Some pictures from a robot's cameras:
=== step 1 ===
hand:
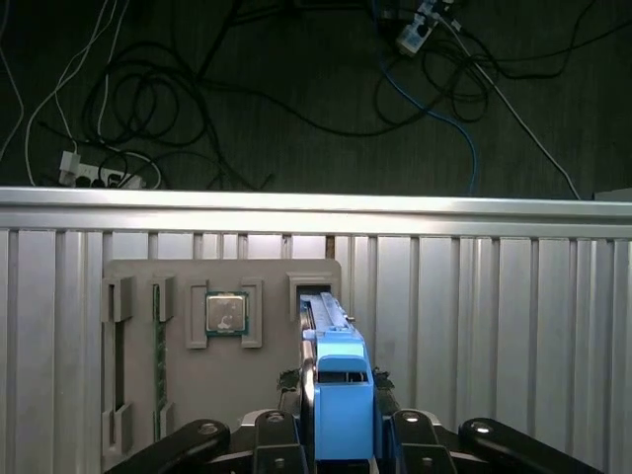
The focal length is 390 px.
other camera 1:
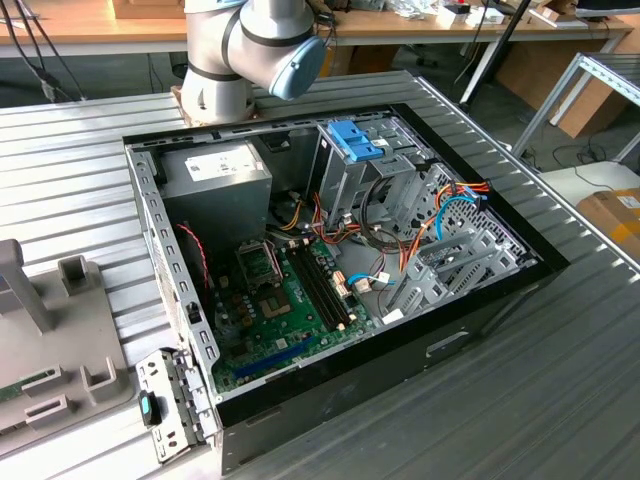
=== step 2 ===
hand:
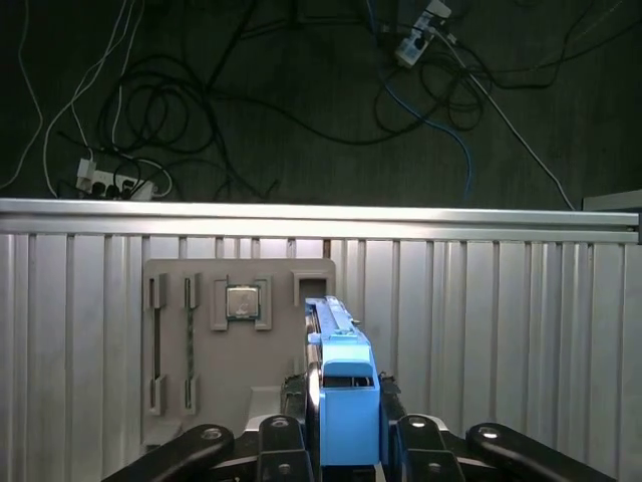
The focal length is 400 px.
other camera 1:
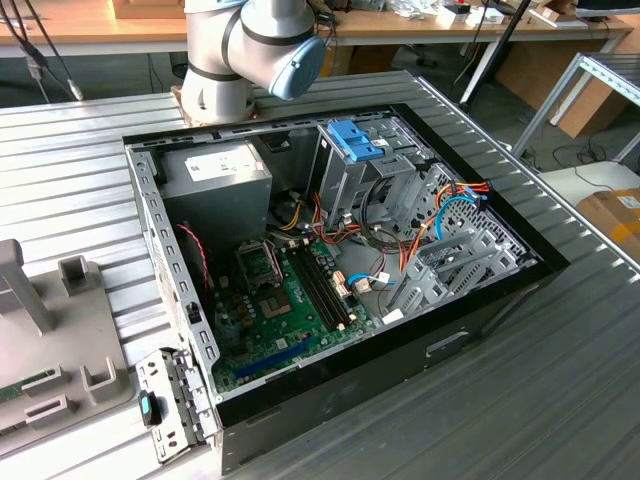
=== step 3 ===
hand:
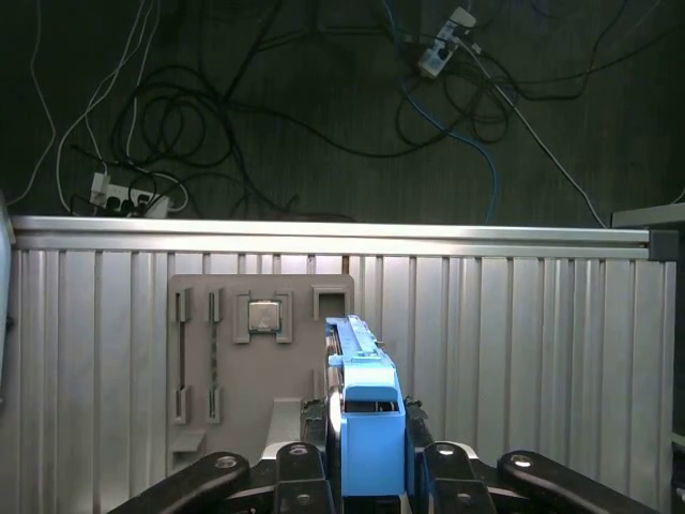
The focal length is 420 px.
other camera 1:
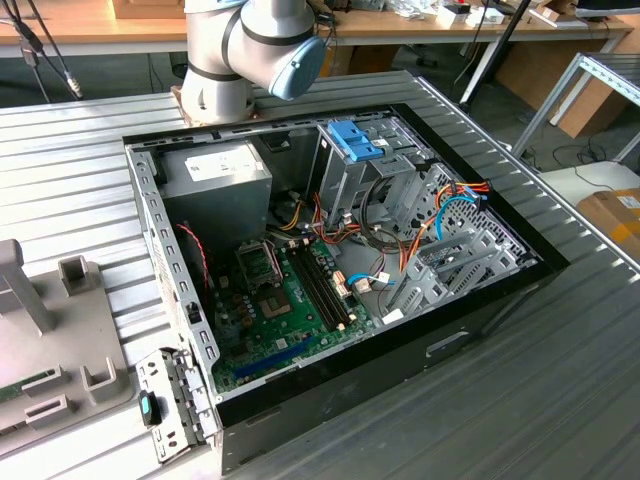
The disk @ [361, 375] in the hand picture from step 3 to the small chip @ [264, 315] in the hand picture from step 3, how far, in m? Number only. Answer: 0.338
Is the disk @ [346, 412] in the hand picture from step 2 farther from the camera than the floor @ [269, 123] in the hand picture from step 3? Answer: no
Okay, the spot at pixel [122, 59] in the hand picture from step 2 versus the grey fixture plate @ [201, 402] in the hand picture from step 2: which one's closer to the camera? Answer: grey fixture plate @ [201, 402] in the hand picture from step 2
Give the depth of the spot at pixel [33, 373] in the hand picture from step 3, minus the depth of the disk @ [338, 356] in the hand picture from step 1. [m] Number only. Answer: 0.327
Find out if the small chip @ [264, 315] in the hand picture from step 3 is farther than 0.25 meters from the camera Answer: yes
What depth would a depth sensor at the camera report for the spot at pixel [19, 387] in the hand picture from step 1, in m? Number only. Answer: 0.338
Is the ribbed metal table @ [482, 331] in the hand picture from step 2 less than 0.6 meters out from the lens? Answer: yes
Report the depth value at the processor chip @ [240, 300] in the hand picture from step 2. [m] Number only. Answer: 0.419
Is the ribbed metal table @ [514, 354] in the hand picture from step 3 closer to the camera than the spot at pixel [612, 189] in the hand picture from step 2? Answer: yes
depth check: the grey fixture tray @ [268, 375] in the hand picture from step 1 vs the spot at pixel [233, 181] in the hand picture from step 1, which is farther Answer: spot at pixel [233, 181] in the hand picture from step 1
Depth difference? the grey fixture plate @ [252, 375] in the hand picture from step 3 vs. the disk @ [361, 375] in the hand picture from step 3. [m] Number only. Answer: 0.335
